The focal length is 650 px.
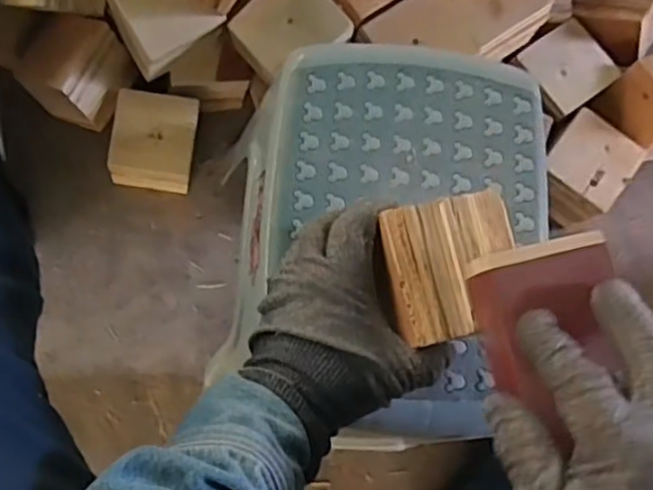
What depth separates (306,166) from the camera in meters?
0.53

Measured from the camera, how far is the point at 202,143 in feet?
2.75

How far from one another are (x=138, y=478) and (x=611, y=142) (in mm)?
736

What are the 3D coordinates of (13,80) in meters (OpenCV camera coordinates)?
(-0.383, -0.203, 0.761)

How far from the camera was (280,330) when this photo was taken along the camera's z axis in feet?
1.35

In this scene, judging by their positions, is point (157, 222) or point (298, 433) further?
point (157, 222)

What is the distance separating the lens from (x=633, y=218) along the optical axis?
91.7cm

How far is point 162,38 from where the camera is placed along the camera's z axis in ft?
2.27

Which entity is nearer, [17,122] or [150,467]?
[150,467]

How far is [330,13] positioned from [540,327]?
1.470 ft

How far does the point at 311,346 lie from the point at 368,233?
0.08 m

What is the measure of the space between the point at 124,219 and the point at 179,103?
0.16 m

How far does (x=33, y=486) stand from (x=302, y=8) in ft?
1.84

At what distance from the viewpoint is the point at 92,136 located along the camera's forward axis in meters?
0.79

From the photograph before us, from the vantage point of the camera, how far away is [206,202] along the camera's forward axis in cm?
82.2

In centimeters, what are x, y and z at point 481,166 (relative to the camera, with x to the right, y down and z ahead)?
(11.7, -6.0, 55.9)

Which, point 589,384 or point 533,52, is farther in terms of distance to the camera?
point 533,52

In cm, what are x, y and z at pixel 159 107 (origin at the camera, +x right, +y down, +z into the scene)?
(-19.7, -16.0, 75.6)

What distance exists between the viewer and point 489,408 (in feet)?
1.27

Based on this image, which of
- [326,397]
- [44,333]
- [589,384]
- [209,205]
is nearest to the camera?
[589,384]

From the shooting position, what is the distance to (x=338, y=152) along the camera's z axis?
535 millimetres

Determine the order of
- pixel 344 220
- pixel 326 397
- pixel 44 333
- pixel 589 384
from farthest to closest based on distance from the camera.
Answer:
pixel 44 333, pixel 344 220, pixel 326 397, pixel 589 384

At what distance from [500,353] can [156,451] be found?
204 mm
